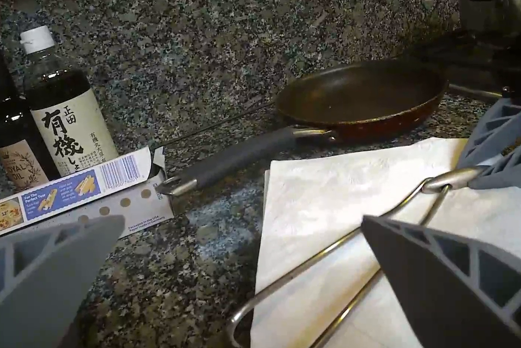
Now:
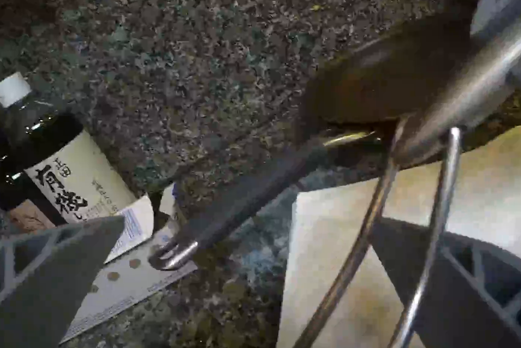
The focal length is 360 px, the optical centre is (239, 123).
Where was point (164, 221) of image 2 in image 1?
[156, 171]
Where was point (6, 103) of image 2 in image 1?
[30, 49]
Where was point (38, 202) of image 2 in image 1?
[33, 144]
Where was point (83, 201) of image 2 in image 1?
[80, 148]
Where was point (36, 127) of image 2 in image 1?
[52, 76]
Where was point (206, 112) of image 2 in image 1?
[187, 99]
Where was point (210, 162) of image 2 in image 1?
[183, 143]
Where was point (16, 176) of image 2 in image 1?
[16, 118]
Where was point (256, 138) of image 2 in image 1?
[226, 130]
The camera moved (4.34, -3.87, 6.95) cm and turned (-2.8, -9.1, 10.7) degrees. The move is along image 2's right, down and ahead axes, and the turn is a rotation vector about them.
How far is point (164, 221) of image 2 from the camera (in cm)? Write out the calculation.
Same point in image 1: (156, 171)
Lens distortion: small
Corrected for the turn = (156, 171) rotated by (2.8, 9.1, -10.7) degrees = (223, 161)
Shift in y = 161 - 221 = -60 px
Pixels from centre = 161 - 123 = 38 px
Depth = (focal length * move down - pixels from centre * move ahead) / shift = (360 * (-3.87) - 38 * 6.95) / (-60) = (-1393.2 - 264.1) / (-60) = -1657.3 / (-60) = 27.6 cm
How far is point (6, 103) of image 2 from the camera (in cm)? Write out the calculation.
Same point in image 1: (30, 49)
Lens distortion: too large to triangulate
Estimated depth ≈ 30.4 cm
